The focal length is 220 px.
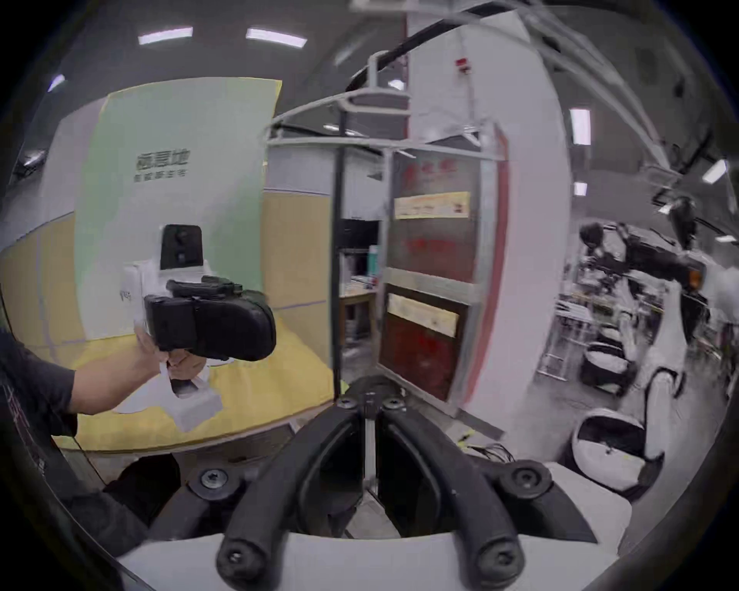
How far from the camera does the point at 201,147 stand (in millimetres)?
702

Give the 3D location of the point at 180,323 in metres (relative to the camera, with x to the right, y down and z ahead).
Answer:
(-0.120, 0.017, 0.105)

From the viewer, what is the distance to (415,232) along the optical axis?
3.584ft

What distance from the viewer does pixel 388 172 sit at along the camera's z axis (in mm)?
1165

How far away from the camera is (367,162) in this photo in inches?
236.51

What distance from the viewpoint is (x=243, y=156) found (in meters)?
0.85

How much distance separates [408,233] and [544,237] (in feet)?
2.29

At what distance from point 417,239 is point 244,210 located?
2.953 ft

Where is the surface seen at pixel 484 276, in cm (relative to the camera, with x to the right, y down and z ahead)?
(48.1, -8.2, 83.8)

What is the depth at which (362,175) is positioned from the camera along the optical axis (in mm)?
6114

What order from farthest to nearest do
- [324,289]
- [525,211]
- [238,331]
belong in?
[324,289] > [525,211] > [238,331]

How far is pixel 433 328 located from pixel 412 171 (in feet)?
2.77

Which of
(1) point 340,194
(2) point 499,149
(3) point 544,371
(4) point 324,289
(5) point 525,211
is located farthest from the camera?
(3) point 544,371

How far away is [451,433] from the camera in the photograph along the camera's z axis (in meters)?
1.14

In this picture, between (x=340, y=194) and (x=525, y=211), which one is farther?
(x=525, y=211)

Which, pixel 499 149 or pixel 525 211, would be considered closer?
pixel 499 149

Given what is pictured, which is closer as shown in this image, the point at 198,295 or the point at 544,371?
the point at 198,295

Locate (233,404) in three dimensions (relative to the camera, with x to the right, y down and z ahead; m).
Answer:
(-0.347, 0.277, 0.444)

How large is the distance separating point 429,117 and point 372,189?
228.83 inches

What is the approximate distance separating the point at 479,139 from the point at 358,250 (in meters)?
2.61

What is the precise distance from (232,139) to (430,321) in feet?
4.63

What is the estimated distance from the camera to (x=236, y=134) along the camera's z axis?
2.584 ft

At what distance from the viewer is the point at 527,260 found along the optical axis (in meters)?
0.85
